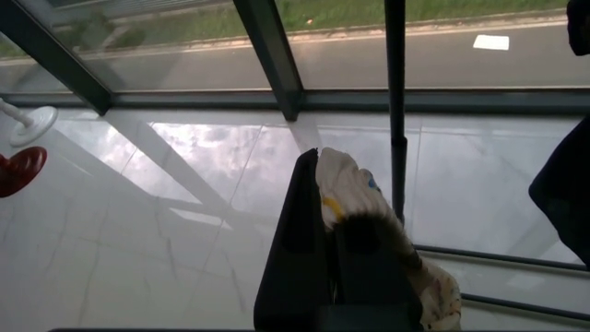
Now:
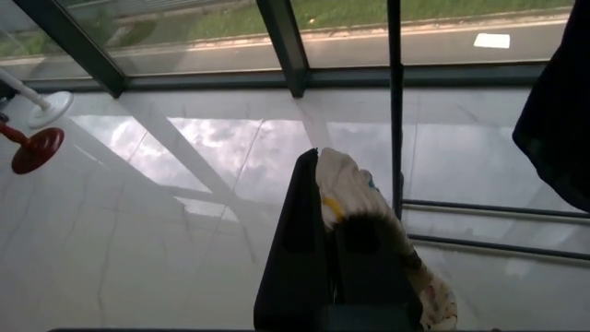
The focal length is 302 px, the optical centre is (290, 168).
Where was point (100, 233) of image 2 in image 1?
[85, 269]
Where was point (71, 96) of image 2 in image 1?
[55, 112]
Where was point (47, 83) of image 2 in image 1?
[29, 97]
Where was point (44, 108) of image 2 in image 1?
[27, 125]
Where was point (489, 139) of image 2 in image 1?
[495, 175]
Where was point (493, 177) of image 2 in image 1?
[500, 219]
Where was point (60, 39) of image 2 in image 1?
[38, 56]
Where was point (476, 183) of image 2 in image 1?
[481, 226]
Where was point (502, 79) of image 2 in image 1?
[509, 108]
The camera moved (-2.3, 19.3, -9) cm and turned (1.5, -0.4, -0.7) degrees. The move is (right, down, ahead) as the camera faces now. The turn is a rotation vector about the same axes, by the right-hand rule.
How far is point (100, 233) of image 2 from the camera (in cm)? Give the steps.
Same point in image 1: (85, 269)
Lens distortion: small
With the camera's turn undone = (85, 269) rotated by (-1.5, 0.4, 0.7) degrees = (85, 275)
Shift in y = 275 - 233 = 42 px
Pixels from centre = 275 - 168 = 107 px
Depth = (focal length * move down - pixels from centre * move ahead) / shift = (302 * 19.3 - 107 * (-9)) / 42 = (5828.6 - (-963)) / 42 = 6791.6 / 42 = 161.7 cm
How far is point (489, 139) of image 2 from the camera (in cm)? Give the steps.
Same point in image 1: (495, 175)
Lens distortion: small
With the camera's turn undone = (495, 175) rotated by (-1.5, 0.4, 0.7) degrees = (498, 186)
Shift in y = 186 - 139 = 47 px
Pixels from centre = 186 - 168 = 18 px
Depth = (focal length * move down - pixels from centre * move ahead) / shift = (302 * 19.3 - 18 * (-9)) / 47 = (5828.6 - (-162)) / 47 = 5990.6 / 47 = 127.5 cm
